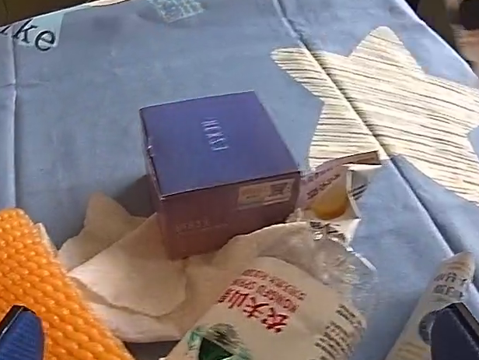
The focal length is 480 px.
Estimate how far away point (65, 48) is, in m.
0.409
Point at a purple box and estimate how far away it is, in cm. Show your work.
Position in the image: (225, 175)
Edge pixels: (151, 185), (290, 154)
Span in the image = sqrt((290 - 151)**2 + (185 - 154)**2) = 142 px
True span ~ 7.7 cm
Distance = focal length * true span / span in the image = 480 * 7.7 / 142 = 26.0 cm
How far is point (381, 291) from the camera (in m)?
0.267
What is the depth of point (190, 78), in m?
0.393
